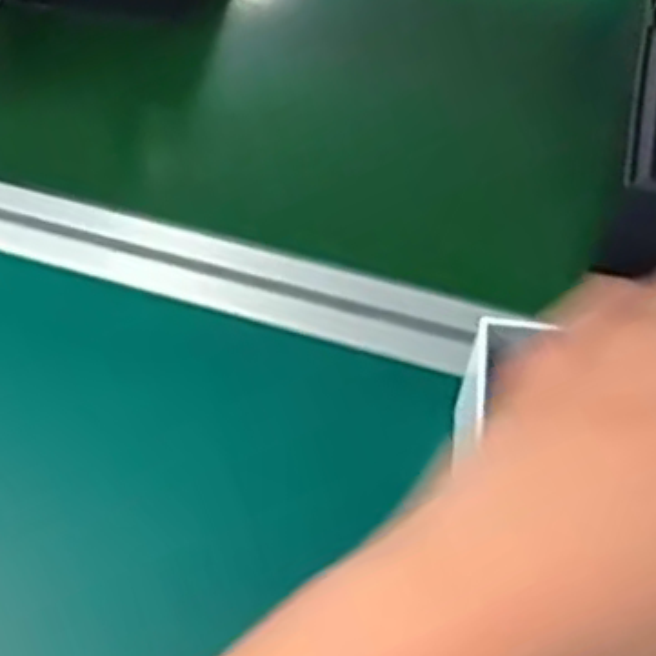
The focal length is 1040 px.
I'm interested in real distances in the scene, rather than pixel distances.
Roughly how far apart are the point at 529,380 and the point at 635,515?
0.054 meters

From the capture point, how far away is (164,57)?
26.42 inches

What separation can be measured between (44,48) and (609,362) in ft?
1.517

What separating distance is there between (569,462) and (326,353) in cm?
20.1

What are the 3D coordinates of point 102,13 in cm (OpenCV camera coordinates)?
(-13.9, -19.4, 62.7)

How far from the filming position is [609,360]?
31.6cm

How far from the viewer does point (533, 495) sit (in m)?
0.300

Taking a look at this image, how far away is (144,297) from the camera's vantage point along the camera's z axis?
1.662 ft

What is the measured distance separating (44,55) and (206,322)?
258 millimetres

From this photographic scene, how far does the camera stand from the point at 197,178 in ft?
3.262

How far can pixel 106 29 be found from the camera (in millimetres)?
643

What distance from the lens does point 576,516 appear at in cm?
29.4

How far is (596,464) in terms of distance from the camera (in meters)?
0.300

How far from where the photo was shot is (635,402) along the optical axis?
30.5 cm

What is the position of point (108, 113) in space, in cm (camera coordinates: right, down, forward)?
(-15.1, -14.7, 70.0)

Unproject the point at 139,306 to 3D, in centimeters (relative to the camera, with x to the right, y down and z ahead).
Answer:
(-9.3, -1.1, 50.7)
